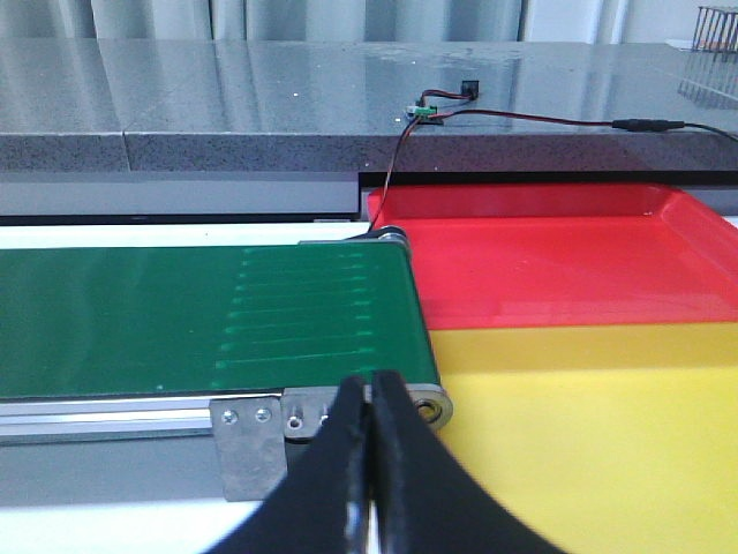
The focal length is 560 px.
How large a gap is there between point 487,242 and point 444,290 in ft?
0.325

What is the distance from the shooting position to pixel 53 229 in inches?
21.98

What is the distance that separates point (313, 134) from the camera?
533 mm

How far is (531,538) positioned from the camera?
0.062 meters

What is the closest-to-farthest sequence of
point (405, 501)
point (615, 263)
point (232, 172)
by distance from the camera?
point (405, 501) → point (615, 263) → point (232, 172)

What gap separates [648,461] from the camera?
1.034 feet

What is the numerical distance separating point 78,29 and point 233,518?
1.002 meters

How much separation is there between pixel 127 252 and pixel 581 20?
97.2cm

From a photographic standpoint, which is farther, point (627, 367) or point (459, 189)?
point (459, 189)

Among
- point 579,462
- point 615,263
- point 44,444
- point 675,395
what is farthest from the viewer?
point 615,263

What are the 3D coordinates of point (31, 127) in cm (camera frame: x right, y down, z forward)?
(-32.2, -13.0, 53.8)

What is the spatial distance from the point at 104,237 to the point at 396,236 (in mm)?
309

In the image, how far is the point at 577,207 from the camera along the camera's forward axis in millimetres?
582

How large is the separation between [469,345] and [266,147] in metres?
0.285

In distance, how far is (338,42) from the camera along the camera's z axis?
1.003m

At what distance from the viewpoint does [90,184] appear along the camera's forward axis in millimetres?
562

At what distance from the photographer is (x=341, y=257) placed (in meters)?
0.376

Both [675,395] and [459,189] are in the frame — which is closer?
[675,395]

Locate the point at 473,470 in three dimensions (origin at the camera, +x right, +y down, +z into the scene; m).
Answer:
(0.054, 0.111, 0.307)

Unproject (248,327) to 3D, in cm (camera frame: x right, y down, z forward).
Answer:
(-6.8, 3.4, 31.0)

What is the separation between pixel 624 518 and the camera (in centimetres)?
28.3

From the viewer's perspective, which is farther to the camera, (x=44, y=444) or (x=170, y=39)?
(x=170, y=39)

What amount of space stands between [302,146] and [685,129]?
36.6 cm
